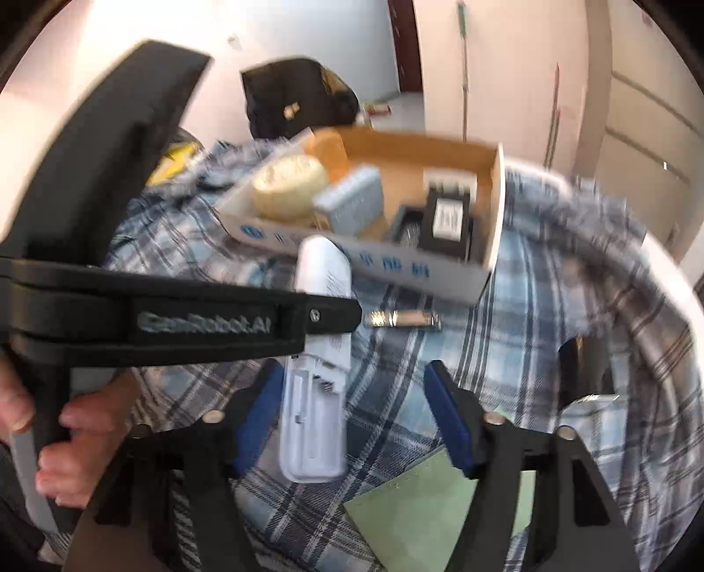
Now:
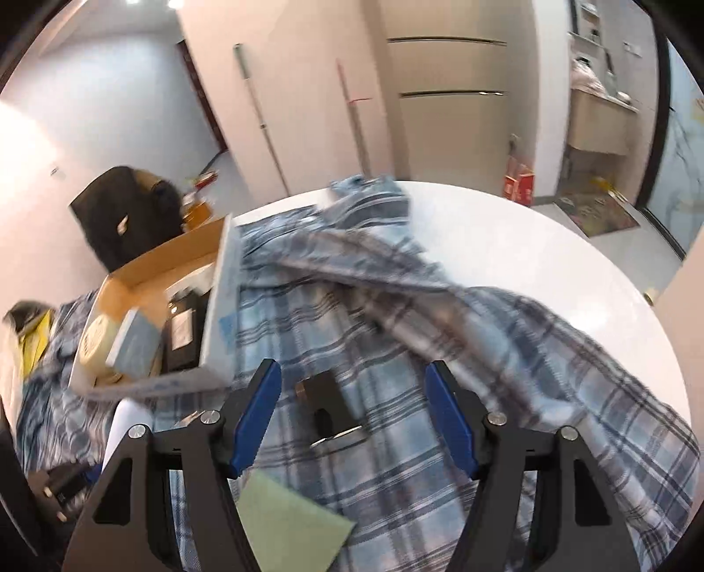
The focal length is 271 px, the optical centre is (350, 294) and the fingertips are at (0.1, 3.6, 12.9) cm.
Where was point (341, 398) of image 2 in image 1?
[610, 367]
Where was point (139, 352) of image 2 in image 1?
[358, 213]
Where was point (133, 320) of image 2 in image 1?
[374, 181]
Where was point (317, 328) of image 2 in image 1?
[570, 294]
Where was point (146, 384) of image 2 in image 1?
[370, 248]
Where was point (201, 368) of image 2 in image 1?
[484, 270]
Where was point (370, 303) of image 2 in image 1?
[623, 299]
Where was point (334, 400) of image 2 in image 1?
[608, 364]
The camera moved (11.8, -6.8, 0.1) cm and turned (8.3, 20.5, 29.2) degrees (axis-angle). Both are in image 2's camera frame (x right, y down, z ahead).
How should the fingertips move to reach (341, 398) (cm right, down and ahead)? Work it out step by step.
Same point in image 1: (610, 367)
Lens distortion: too large to triangulate
Depth ≈ 14.0 cm
Right of the camera ≈ -0.5 cm
Down from the camera ≈ 5.7 cm
Offset = (right, down, depth) - fingertips = (-0.5, 5.7, 14.0) - (0.1, 3.6, 12.9) = (-0.6, 2.1, 1.1) cm
Between the fingers? no
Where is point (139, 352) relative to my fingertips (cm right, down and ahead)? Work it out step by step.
Same point in image 1: (358, 213)
Lens distortion: too large to triangulate
Depth ≈ 20.1 cm
Right of the camera ≈ -20.7 cm
Down from the camera ≈ 5.7 cm
Offset = (right, down, depth) - fingertips = (-20.7, 5.7, 20.1) - (0.1, 3.6, 12.9) = (-20.8, 2.1, 7.2) cm
Between the fingers? no
